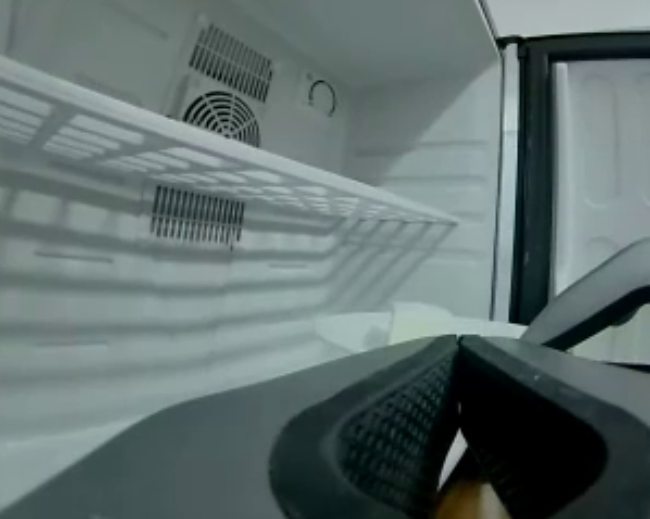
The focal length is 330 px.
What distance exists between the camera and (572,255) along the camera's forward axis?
0.932 feet

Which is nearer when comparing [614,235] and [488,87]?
[614,235]

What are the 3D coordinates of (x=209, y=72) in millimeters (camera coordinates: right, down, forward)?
(-117, -163, 287)

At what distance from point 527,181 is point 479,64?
0.532 ft

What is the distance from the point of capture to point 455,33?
282 mm

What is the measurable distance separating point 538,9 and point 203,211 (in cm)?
283.9

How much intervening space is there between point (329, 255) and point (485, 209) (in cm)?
20.9

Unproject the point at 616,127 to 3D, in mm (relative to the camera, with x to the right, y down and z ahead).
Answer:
(314, -139, 244)

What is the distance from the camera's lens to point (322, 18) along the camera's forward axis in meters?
0.298

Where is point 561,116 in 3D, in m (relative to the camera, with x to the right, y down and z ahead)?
(0.261, -0.159, 0.280)

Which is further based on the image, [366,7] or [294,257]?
[294,257]

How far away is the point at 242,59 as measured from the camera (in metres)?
0.307

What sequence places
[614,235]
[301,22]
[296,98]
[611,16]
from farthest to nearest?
[611,16], [296,98], [301,22], [614,235]

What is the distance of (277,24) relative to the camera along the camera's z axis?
313mm

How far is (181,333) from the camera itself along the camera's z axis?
1.041ft

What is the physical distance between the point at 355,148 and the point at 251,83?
158mm

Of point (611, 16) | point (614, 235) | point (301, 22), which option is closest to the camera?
point (614, 235)

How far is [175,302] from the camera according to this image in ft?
1.017

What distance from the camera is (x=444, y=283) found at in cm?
35.0

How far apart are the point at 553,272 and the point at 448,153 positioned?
0.595 ft

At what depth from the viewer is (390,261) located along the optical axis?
0.390 metres

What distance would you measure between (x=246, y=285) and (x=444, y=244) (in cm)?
21.4

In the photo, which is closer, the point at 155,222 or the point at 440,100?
the point at 155,222
